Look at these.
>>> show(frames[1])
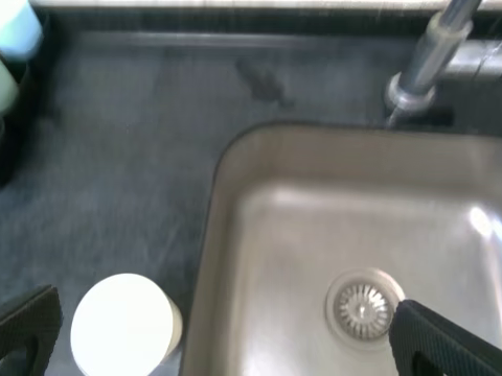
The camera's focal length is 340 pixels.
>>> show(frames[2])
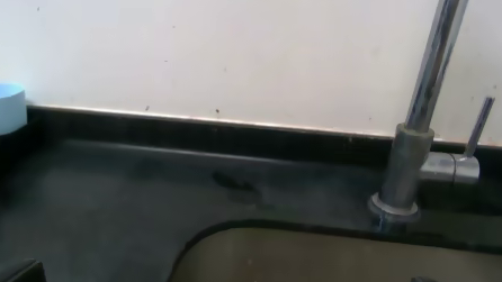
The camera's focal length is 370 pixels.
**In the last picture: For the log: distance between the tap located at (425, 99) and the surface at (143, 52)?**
13.4 inches

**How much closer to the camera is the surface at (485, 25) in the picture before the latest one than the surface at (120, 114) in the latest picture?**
3.5 inches

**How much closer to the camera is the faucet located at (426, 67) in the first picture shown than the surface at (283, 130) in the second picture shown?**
5.2 inches

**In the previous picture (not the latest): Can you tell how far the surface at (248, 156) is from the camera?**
17.8 inches

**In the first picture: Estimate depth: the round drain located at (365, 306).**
18.9 inches

